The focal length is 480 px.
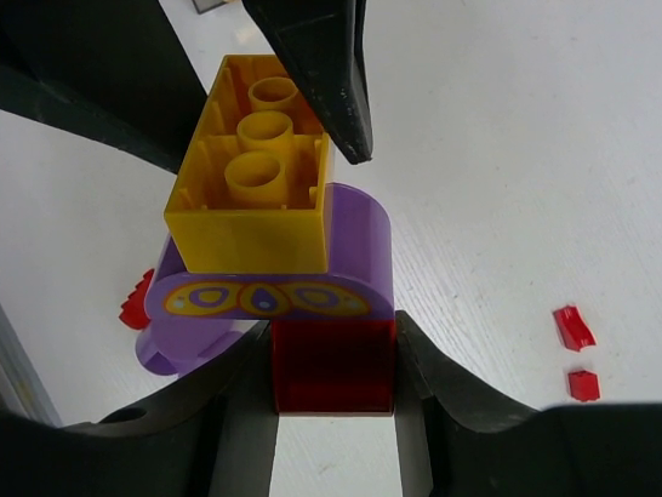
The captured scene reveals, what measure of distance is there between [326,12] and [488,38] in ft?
1.186

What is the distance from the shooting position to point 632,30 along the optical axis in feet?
1.290

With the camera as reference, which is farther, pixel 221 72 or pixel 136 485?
pixel 221 72

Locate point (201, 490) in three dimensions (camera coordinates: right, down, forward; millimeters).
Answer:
(-18, 34, 67)

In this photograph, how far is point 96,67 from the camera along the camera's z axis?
0.093 m

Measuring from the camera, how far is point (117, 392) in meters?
0.360

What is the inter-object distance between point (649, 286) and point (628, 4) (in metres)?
0.240

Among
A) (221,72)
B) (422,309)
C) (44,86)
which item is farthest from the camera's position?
(422,309)

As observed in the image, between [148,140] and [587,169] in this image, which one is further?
[587,169]

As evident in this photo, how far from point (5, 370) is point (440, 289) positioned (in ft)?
1.085

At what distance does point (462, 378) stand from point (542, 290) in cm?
32.5

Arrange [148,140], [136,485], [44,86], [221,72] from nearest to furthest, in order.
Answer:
[136,485] → [44,86] → [148,140] → [221,72]

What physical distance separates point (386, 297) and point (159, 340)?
228 mm

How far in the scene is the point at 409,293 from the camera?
0.374 metres

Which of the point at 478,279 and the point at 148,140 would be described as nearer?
the point at 148,140

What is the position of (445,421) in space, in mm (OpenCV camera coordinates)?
(17, 25, 68)

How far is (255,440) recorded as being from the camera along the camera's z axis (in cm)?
10.0

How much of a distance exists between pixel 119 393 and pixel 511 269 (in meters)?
0.316

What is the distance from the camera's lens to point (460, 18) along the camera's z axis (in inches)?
15.23

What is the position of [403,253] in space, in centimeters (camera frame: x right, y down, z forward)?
(5.7, 0.4, 37.5)

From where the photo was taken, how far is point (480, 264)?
1.239 ft

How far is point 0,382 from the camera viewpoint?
1.171 ft

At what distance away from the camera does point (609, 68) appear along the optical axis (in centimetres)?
39.1
